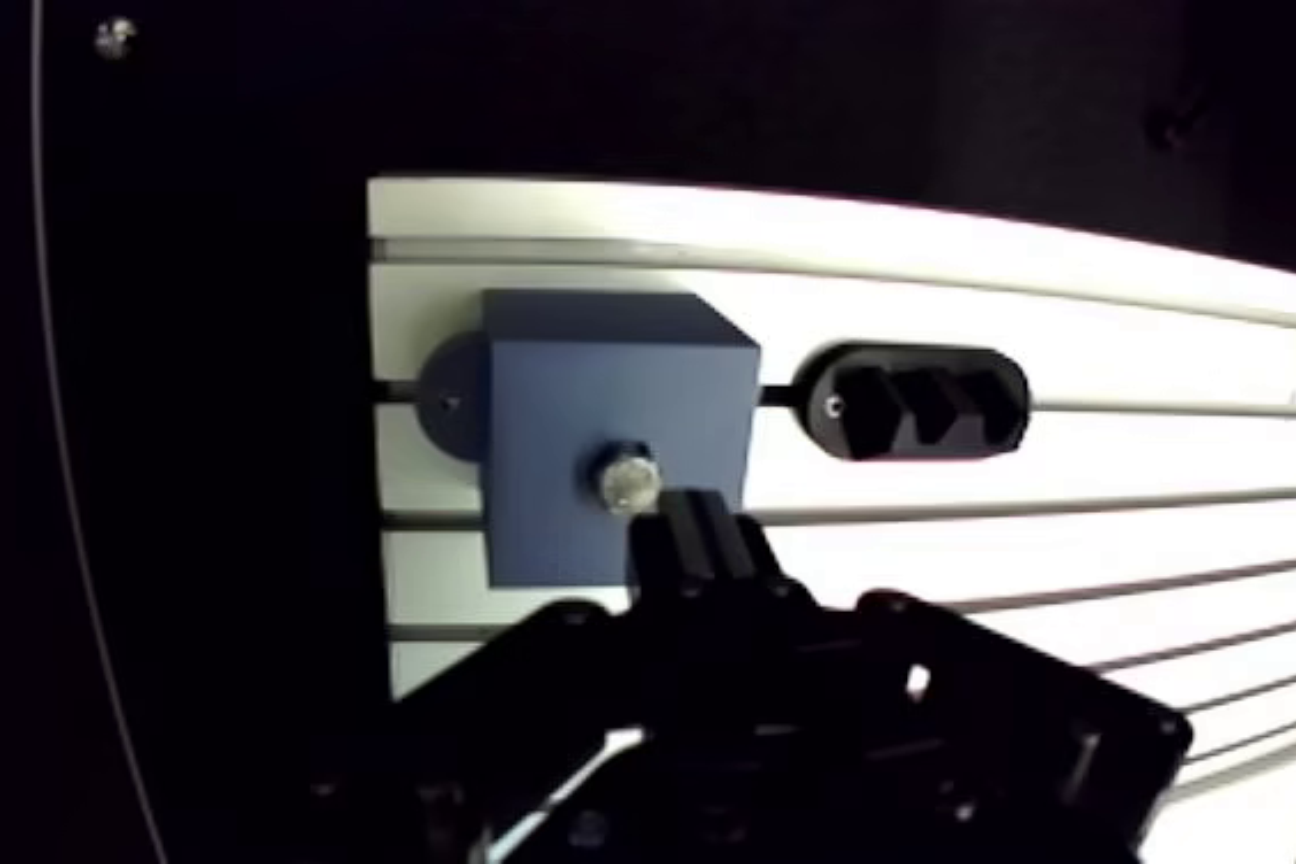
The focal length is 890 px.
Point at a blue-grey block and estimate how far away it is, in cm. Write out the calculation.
Location: (619, 366)
Opposite edges: (488, 437), (747, 437)
Span in the image = 747 − 488 = 259 px
True span ≈ 7.3 cm
Distance from the camera = focal length × true span ÷ span in the image = 890 × 7.3 ÷ 259 = 25.1 cm
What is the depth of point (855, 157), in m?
0.289
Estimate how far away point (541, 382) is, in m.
0.235
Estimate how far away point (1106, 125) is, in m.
0.289
